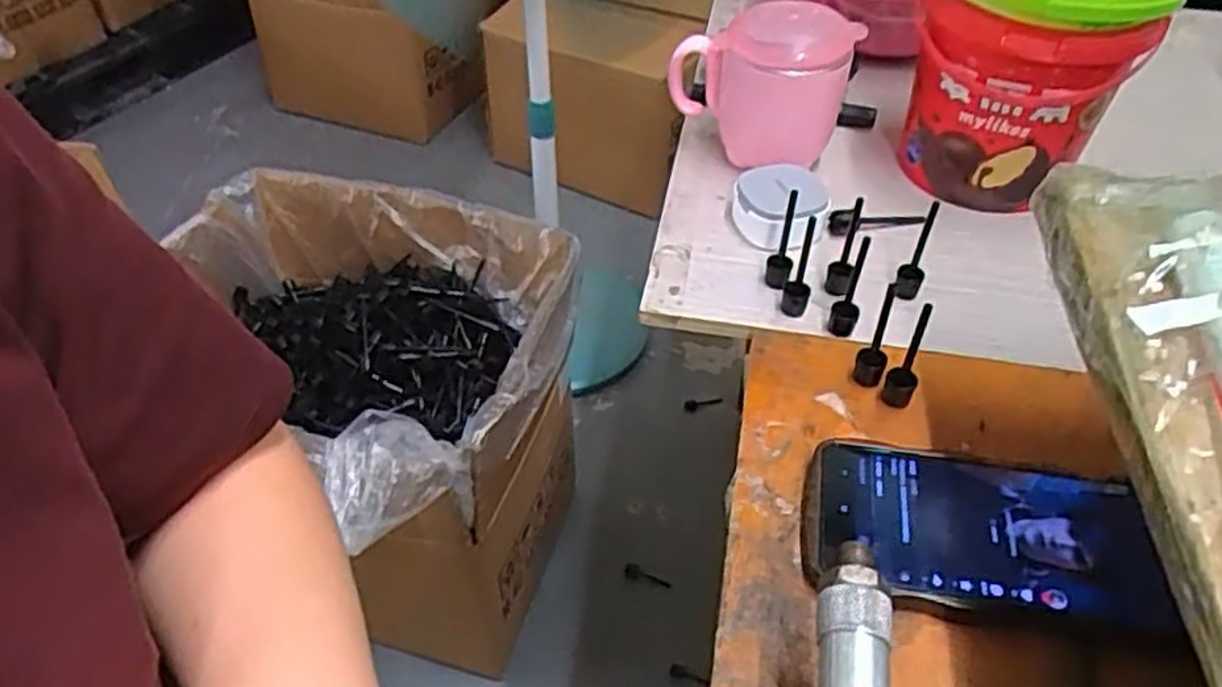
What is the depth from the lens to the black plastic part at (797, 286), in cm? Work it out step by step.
Opposite edges: (815, 218), (789, 317)
True size across the line of sight ~ 5.6 cm
Apparent size = sqrt((815 - 789)**2 + (317 - 218)**2) = 102 px
Focal length ~ 860 px
Depth = focal length * true size / apparent size = 860 * 5.6 / 102 = 47.2 cm
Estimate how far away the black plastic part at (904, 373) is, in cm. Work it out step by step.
Opposite edges: (933, 305), (883, 402)
True size across the line of sight ~ 5.2 cm
Apparent size = sqrt((933 - 883)**2 + (402 - 305)**2) = 109 px
Depth = focal length * true size / apparent size = 860 * 5.2 / 109 = 41.0 cm
